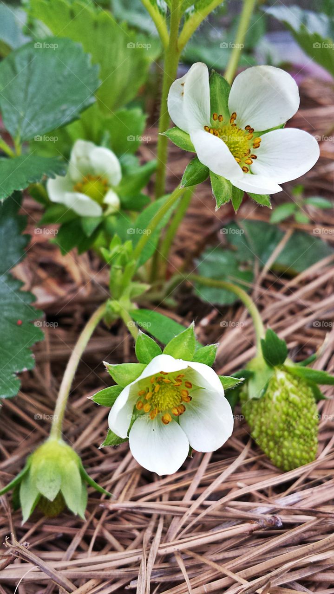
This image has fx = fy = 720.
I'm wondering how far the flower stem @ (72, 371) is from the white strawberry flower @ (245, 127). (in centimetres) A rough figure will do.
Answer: The distance is about 6 centimetres.
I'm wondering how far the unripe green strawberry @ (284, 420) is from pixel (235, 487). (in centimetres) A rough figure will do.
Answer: The distance is about 2 centimetres.
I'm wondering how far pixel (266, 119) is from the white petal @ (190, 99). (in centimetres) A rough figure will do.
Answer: The distance is about 2 centimetres.
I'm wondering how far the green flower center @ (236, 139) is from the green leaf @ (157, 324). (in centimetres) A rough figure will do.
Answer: The distance is about 4 centimetres.
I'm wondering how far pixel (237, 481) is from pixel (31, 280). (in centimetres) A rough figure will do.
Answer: The distance is about 8 centimetres.
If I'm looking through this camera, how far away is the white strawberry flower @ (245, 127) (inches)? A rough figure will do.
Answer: Around 6 inches.
